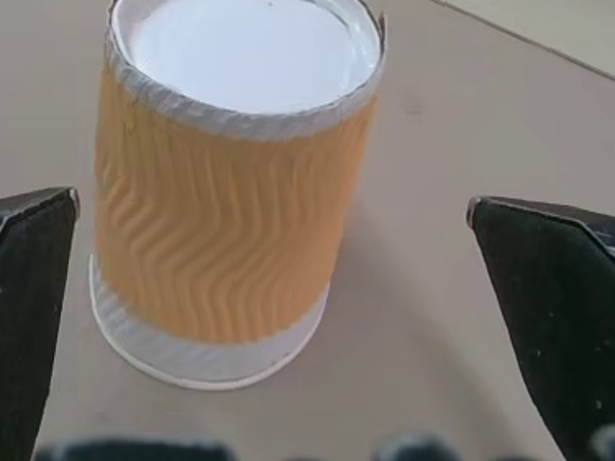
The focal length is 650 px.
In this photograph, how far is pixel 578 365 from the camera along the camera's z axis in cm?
8.2

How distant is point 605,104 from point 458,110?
0.220ft

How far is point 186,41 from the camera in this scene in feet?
0.381

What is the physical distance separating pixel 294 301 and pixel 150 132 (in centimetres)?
5.6

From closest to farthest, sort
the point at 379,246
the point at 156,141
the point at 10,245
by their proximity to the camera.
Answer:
the point at 10,245 < the point at 156,141 < the point at 379,246

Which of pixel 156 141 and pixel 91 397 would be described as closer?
pixel 156 141

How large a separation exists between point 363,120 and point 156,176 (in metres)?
0.042

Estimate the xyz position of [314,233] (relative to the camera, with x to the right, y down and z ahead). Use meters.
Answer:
(0.001, 0.000, 0.135)

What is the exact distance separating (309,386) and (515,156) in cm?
12.1

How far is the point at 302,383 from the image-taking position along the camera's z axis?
0.553 feet

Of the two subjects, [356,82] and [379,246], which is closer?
[356,82]

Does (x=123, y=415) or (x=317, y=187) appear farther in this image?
(x=123, y=415)

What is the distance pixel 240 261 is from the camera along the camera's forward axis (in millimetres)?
131

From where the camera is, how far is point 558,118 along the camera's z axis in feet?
0.846

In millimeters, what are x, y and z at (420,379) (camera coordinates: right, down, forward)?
(29, 38, 176)

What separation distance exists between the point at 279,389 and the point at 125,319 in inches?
1.68

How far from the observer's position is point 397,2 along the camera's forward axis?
28.5 centimetres

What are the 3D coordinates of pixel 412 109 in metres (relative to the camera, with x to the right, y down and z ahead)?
(0.039, -0.045, 0.243)

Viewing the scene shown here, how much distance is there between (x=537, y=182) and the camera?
0.233 meters

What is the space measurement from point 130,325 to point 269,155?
2.55 inches

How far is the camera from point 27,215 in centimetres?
7.8

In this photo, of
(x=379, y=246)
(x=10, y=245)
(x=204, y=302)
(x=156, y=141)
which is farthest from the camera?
(x=379, y=246)

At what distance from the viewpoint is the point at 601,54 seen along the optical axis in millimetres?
291
